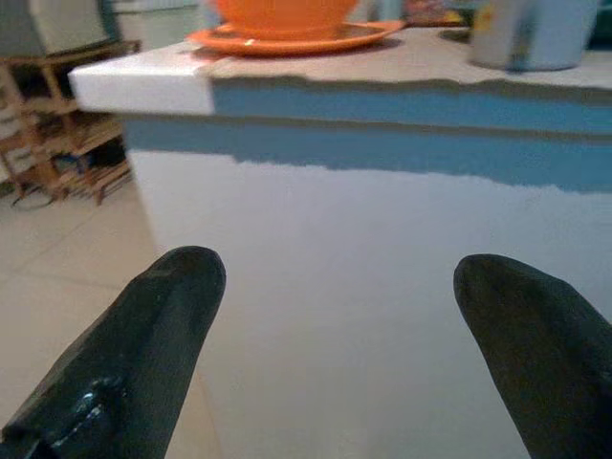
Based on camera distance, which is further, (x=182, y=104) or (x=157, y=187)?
(x=157, y=187)

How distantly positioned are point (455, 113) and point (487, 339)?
229 millimetres

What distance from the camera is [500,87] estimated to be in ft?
0.849

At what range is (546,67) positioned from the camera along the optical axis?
275 mm

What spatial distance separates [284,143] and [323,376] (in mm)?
338

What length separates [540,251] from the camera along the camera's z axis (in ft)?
1.141

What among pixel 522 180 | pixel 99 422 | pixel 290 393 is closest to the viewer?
pixel 99 422

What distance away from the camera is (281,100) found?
0.304 meters

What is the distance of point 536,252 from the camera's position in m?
0.350

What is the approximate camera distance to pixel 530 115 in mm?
269

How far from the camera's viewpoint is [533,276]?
82mm

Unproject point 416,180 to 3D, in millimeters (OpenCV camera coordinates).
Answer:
(93, -44, 339)

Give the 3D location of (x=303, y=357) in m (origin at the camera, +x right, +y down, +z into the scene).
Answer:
(-0.008, 0.170, 0.524)

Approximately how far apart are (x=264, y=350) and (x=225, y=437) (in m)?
0.312

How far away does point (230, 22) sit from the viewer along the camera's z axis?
0.367m

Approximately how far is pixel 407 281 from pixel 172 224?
26.9 cm

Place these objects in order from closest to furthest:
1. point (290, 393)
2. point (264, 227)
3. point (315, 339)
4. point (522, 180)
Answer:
point (522, 180) → point (264, 227) → point (315, 339) → point (290, 393)

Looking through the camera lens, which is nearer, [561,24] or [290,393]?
[561,24]

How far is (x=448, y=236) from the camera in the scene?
363mm

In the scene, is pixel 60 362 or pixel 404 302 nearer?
pixel 60 362

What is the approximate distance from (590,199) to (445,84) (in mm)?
158

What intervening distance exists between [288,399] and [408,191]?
1.315 feet

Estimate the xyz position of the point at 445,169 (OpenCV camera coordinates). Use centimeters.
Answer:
(11.3, -5.1, 32.6)
